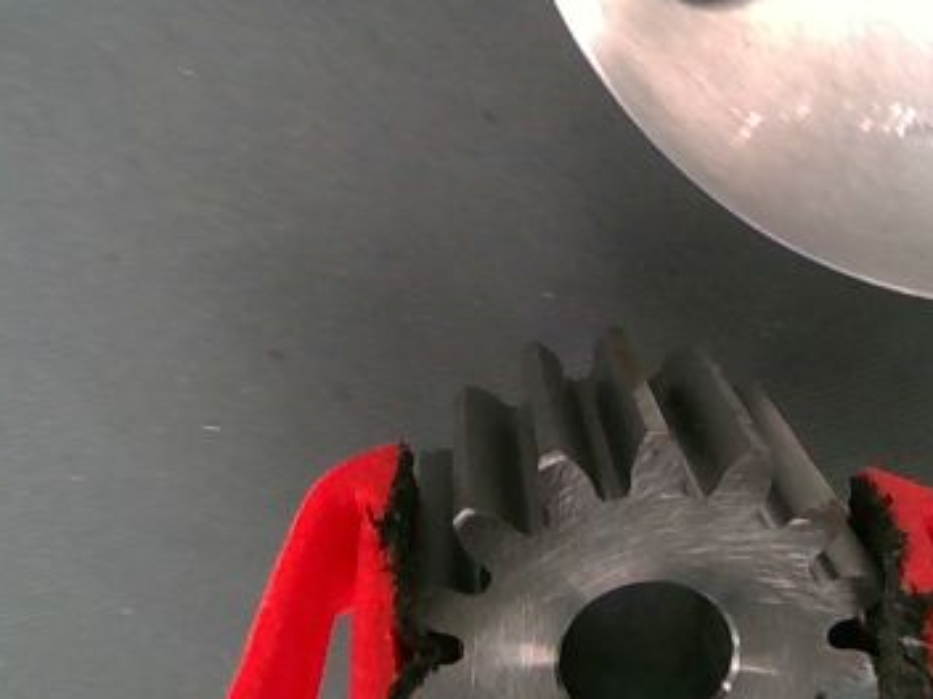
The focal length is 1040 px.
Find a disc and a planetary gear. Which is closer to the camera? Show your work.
Disc: pixel (915, 46), depth ≈ 11.6 cm
Planetary gear: pixel (645, 657), depth ≈ 9.1 cm
Depths: 9.1 < 11.6
Closer to the camera: planetary gear
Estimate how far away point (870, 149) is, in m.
0.119
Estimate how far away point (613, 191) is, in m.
0.125
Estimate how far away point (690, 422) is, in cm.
9.3
